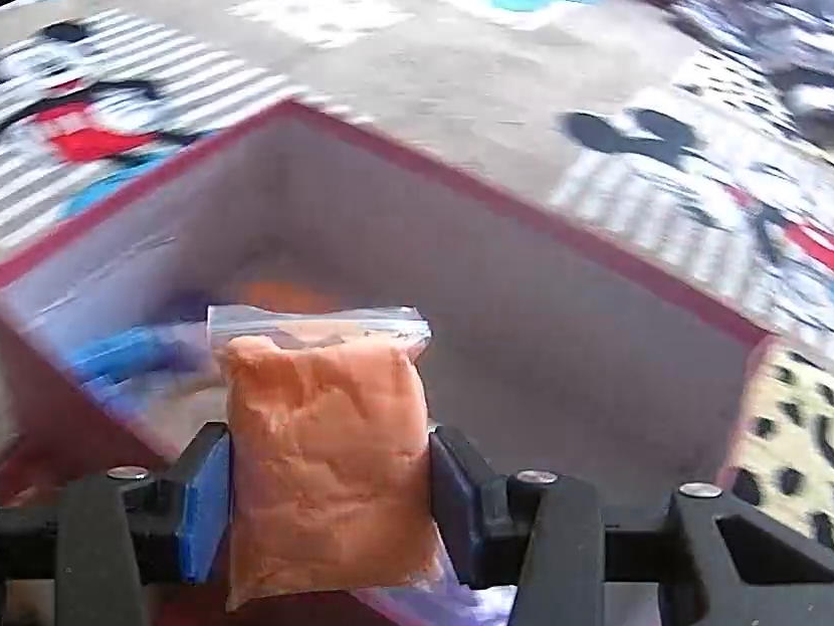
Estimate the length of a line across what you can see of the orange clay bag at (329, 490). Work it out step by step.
Real size ≈ 5.3 cm
Edges: (315, 313), (337, 590)
Apparent size = sqrt((337 - 315)^2 + (590 - 313)^2) = 278 px
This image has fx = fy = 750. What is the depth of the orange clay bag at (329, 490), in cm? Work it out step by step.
Distance from the camera = focal length * real size / apparent size = 750 * 5.3 / 278 = 14.3 cm
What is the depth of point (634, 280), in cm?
31.4
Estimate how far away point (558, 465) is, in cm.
34.6
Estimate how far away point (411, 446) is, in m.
0.132
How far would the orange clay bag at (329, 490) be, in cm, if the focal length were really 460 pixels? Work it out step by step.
Distance from the camera = focal length * real size / apparent size = 460 * 5.3 / 278 = 8.8 cm
